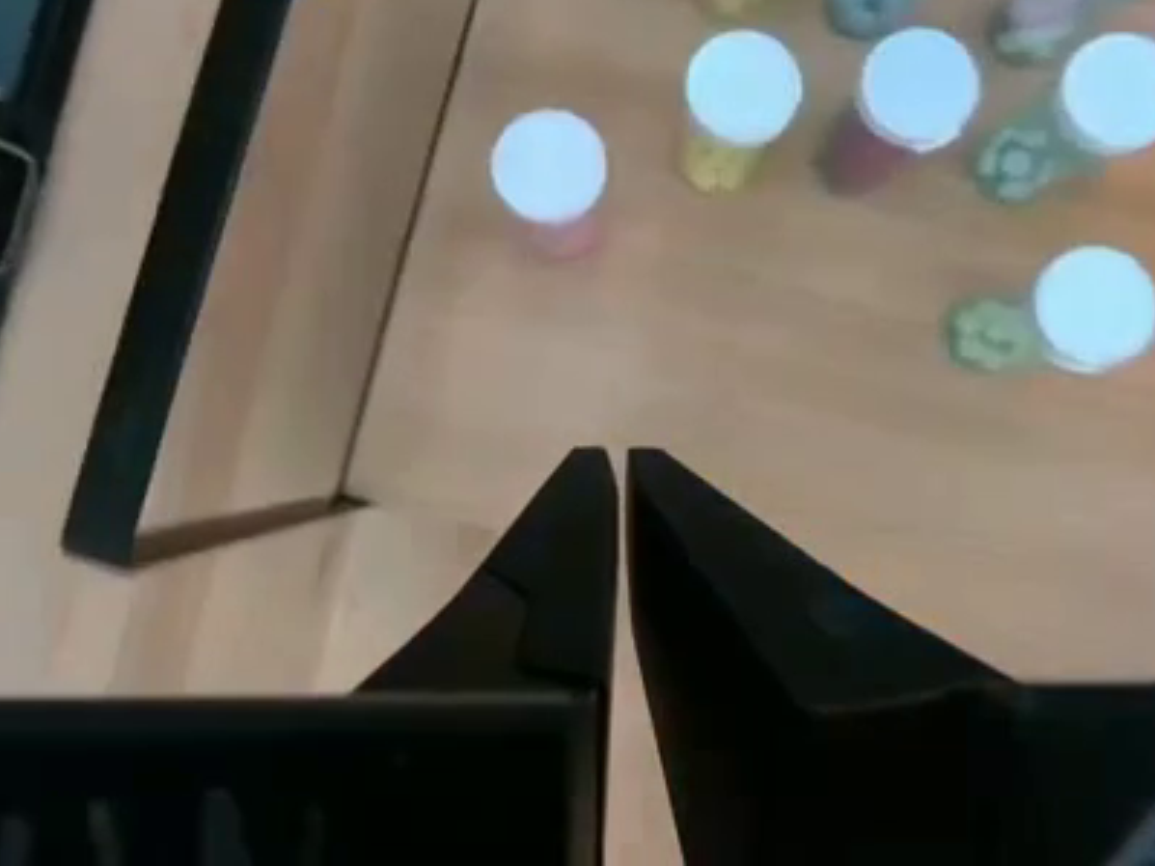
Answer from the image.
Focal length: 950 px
What is the distance between the camera and the white cap at 745,85 (mm)?
=> around 216 mm
how wide would u say the white cap at 745,85 is
[mm]
=> around 27 mm
